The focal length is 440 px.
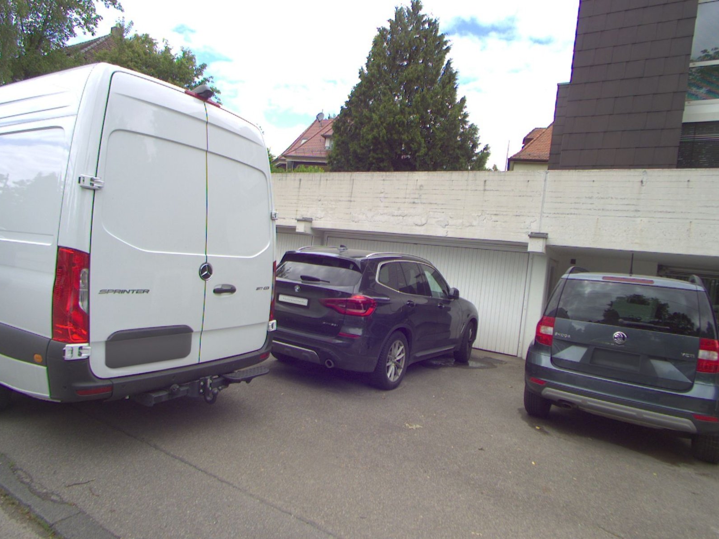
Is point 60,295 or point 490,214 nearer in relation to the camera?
point 60,295

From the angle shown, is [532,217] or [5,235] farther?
[532,217]

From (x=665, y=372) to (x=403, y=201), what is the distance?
20.9 feet

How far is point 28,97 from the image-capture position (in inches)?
129

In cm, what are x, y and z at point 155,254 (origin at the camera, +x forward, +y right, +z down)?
(307, -142, -10)

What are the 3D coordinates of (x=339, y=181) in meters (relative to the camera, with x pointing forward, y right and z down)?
(10.49, -0.48, -1.99)

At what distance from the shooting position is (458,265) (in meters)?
9.59

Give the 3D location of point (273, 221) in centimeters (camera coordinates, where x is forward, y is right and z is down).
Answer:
(422, -81, -44)

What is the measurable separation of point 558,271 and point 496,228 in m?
2.52

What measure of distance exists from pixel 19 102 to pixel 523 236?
298 inches

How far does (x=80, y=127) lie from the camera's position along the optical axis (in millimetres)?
2809

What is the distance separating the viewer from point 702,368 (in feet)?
12.7

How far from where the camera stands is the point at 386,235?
10.4 m

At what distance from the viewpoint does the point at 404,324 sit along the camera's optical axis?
213 inches

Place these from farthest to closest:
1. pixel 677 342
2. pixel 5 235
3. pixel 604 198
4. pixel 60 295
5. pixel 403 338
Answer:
pixel 604 198 > pixel 403 338 > pixel 677 342 > pixel 5 235 > pixel 60 295

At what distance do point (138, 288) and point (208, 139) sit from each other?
1232mm

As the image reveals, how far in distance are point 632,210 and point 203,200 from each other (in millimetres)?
7076

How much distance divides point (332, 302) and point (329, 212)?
19.5ft

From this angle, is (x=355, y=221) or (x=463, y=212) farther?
(x=355, y=221)

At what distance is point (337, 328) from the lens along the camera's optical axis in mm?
4860

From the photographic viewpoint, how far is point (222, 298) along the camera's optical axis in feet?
11.8

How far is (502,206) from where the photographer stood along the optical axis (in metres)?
8.57

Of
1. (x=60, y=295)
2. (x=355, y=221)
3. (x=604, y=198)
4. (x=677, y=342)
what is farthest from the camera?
(x=355, y=221)
